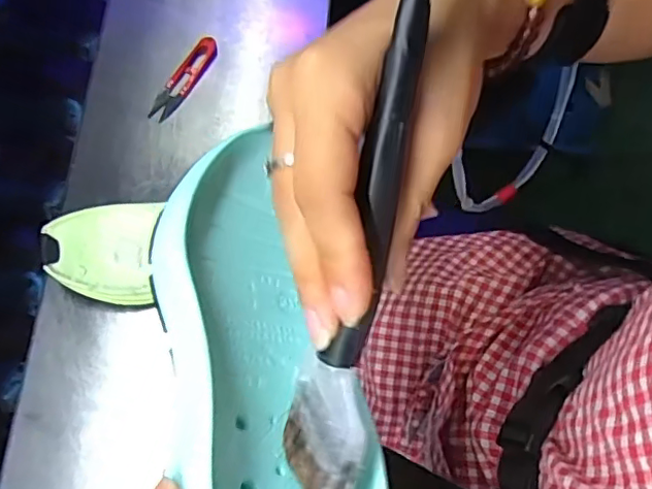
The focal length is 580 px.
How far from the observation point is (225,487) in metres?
0.184

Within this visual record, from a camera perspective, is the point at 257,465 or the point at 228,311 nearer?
the point at 257,465

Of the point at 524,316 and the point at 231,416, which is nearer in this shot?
the point at 231,416

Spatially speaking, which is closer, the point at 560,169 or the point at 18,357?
the point at 18,357

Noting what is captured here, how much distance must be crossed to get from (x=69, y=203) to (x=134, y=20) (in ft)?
0.713

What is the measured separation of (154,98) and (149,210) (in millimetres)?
139

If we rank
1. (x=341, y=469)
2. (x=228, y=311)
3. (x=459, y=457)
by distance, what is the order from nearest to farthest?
(x=341, y=469), (x=228, y=311), (x=459, y=457)

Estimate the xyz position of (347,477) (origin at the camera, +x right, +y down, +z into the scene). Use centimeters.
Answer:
(0.7, 7.6, 19.0)

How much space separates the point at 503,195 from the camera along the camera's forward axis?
50.1 cm

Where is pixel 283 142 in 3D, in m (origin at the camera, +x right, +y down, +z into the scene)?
(-0.013, -0.032, 0.180)

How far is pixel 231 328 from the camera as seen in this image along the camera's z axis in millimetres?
222

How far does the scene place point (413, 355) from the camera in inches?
18.68

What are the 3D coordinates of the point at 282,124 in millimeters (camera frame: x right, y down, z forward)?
(-14, -37, 180)

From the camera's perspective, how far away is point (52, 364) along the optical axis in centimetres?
49.7

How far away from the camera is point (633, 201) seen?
1.217 m

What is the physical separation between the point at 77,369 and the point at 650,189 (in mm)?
1145

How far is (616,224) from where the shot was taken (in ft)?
4.095

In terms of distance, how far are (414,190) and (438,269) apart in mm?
305

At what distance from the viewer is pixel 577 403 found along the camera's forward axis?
1.021ft

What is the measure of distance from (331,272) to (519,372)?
245 millimetres

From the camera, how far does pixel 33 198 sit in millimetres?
597

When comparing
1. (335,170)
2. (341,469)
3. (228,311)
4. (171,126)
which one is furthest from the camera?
(171,126)

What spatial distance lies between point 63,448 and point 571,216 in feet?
3.638
